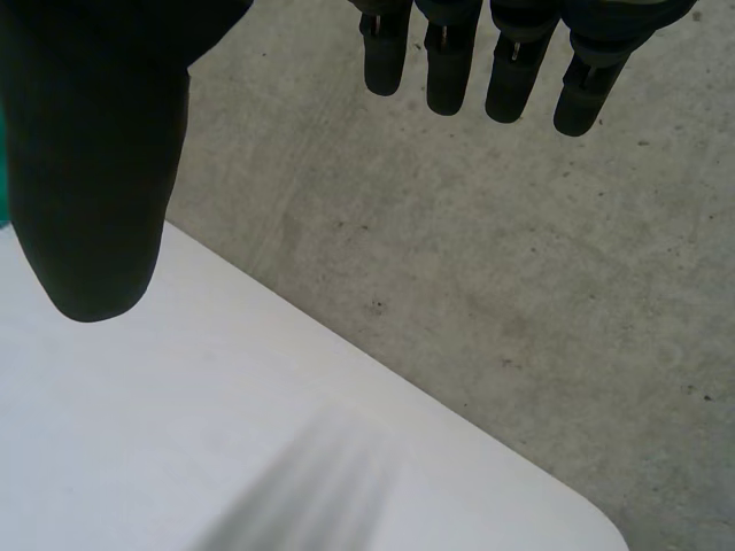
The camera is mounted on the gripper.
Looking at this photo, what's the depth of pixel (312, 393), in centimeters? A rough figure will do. 52
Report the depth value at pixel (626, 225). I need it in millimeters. 583
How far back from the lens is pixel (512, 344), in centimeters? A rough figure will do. 64
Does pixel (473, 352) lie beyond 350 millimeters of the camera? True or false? True
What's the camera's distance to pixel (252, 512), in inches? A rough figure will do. 13
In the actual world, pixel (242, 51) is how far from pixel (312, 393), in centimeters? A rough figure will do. 54
